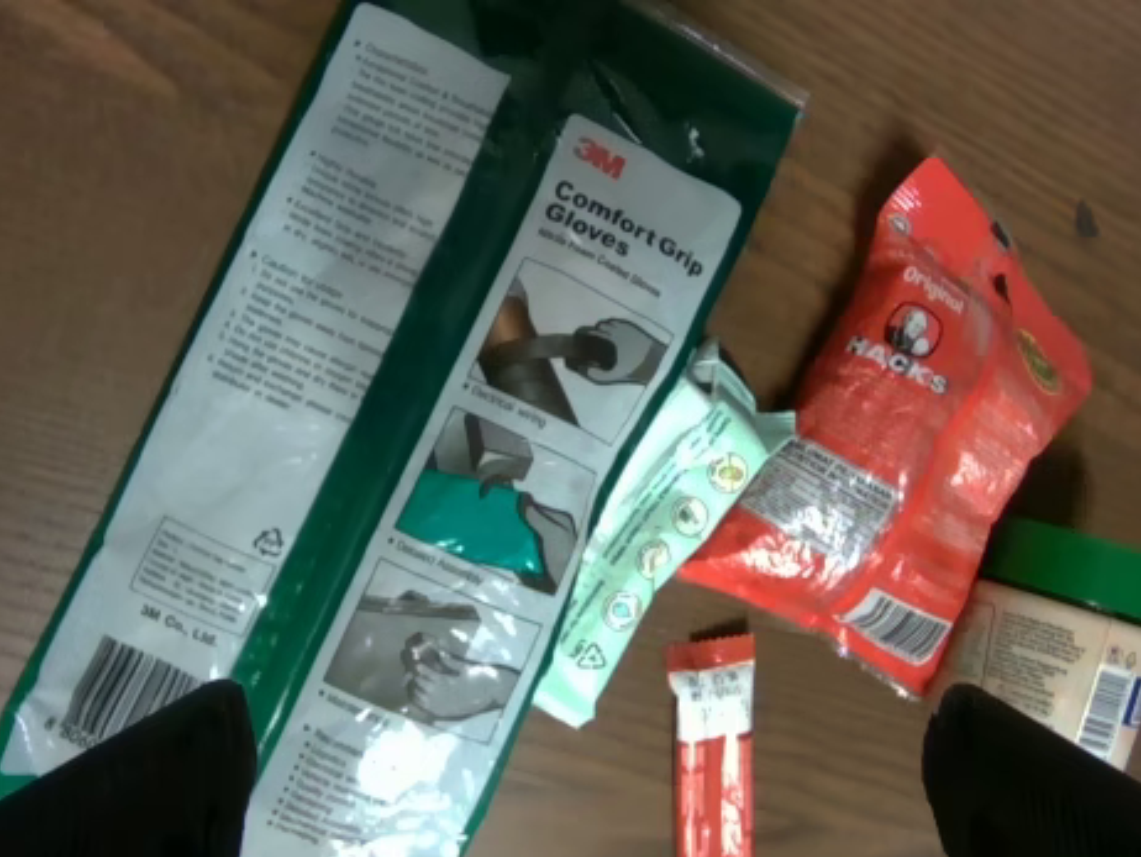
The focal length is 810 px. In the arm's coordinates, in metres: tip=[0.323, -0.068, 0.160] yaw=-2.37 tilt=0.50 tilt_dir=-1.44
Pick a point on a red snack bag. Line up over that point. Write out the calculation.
Red snack bag: at (949, 381)
Going straight down, the gripper lands at: (426, 533)
Gap right in the picture: about 0.167 m
Gap up in the picture: about 0.047 m
Picture right, in the arm's axes = (cos(yaw), sin(yaw)) = (cos(-2.37), sin(-2.37)) = (-0.717, -0.697)
Picture up, in the arm's axes = (-sin(yaw), cos(yaw)) = (0.697, -0.717)
Move = gap right * picture right + gap up * picture up = 0.167 * (-0.717, -0.697) + 0.047 * (0.697, -0.717) = (-0.087, -0.150) m
Goal = tip + move = (0.323, -0.068) + (-0.087, -0.150) = (0.236, -0.218) m
Length of the move = sqrt((-0.087)^2 + (-0.150)^2) = 0.173 m
Lined up before moving (within 0.02 m)? 0.173 >= 0.02, so no
